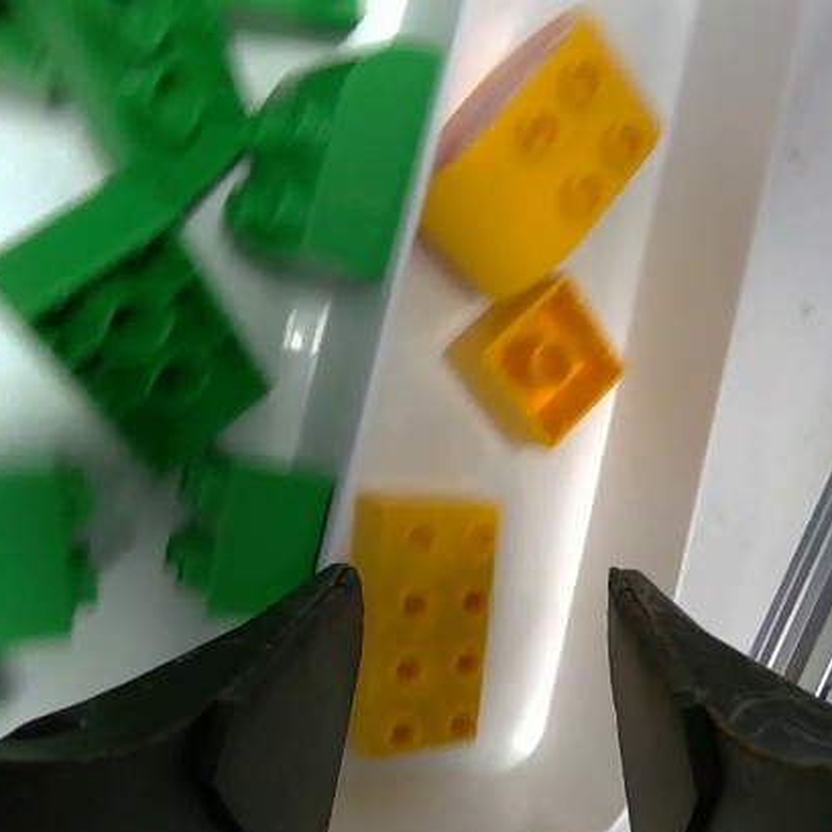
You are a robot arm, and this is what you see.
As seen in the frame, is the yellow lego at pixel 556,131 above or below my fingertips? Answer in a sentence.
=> In the frame, the yellow lego at pixel 556,131 is above the fingertips.
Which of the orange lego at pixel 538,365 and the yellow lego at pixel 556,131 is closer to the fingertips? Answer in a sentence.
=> For the yellow lego at pixel 556,131 versus the orange lego at pixel 538,365, the item nearer the tool tip is the orange lego.
